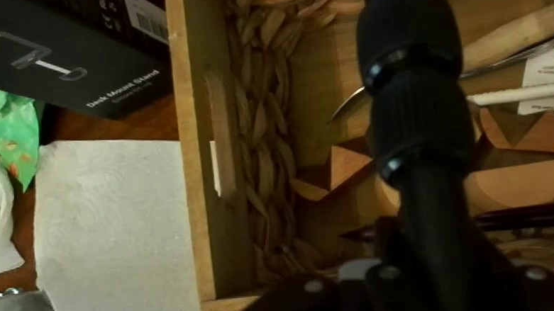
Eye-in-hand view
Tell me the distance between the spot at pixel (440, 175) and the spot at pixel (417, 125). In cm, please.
1.5 centimetres
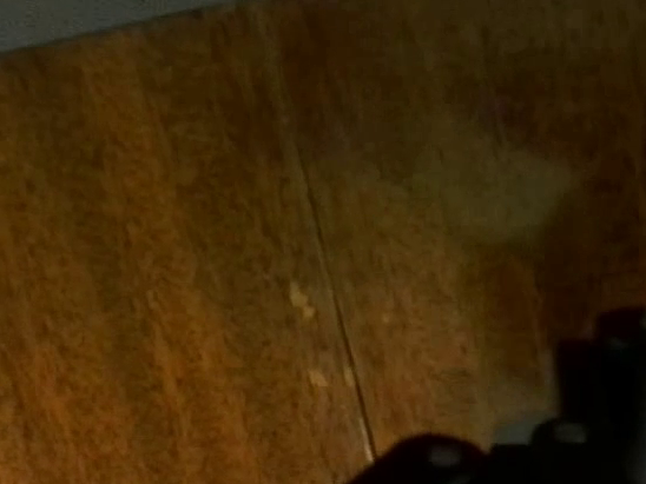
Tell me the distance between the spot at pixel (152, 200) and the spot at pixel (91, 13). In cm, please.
86.6 centimetres
